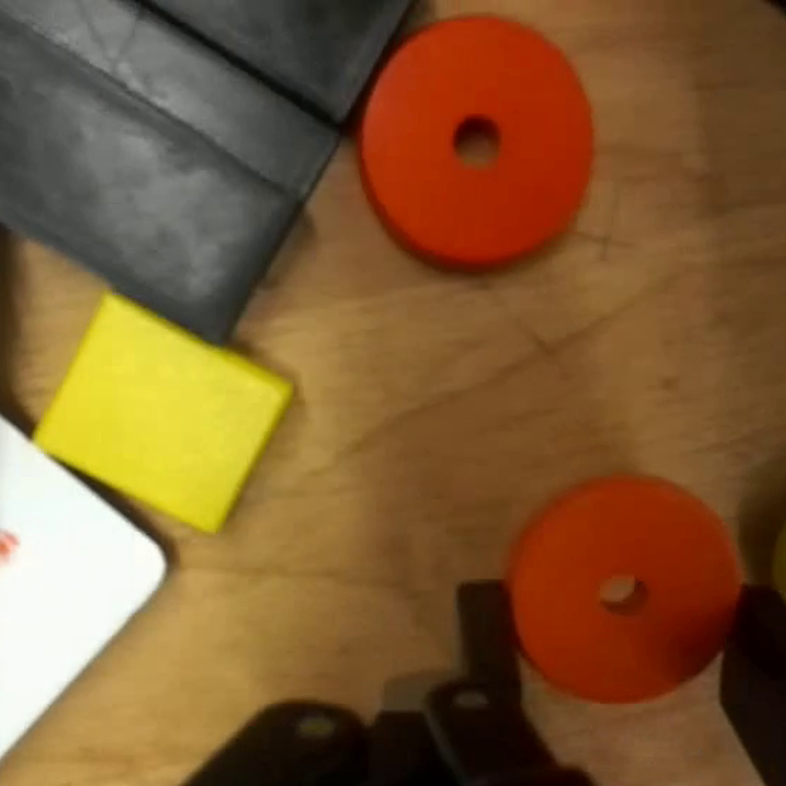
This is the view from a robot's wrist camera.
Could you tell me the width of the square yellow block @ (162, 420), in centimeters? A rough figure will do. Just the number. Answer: 3
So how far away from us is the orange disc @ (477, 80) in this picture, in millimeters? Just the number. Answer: 155
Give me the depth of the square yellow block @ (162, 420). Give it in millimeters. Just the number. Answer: 162
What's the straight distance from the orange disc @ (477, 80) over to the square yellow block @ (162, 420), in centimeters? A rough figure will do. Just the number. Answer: 7
